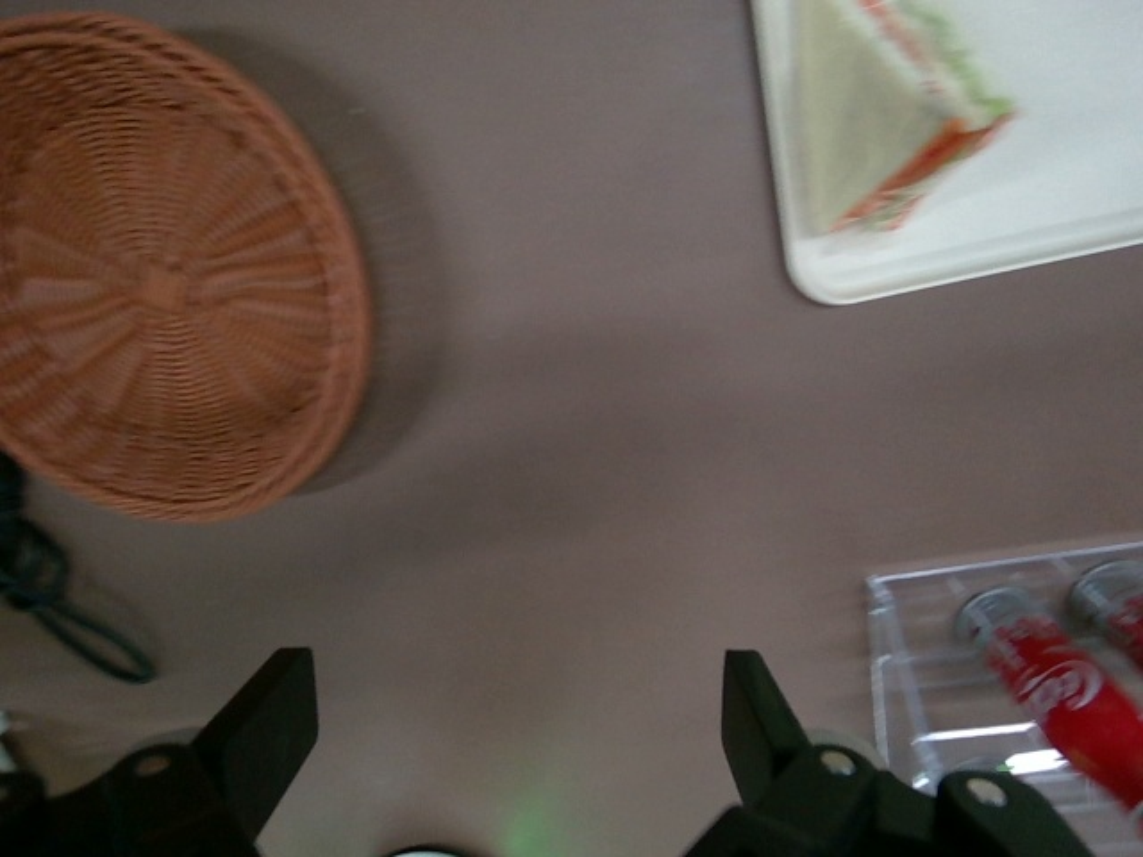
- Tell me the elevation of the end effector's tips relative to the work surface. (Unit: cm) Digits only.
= 30.4
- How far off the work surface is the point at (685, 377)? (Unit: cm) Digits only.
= 0.0
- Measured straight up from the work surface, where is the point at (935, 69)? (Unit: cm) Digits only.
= 11.3
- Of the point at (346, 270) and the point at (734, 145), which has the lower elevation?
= point at (734, 145)
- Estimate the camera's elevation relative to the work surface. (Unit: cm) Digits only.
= 43.7
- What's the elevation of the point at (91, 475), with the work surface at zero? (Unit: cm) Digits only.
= 4.5
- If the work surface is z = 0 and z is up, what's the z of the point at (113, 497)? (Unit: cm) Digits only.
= 5.2
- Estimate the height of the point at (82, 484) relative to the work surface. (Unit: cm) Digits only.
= 5.1
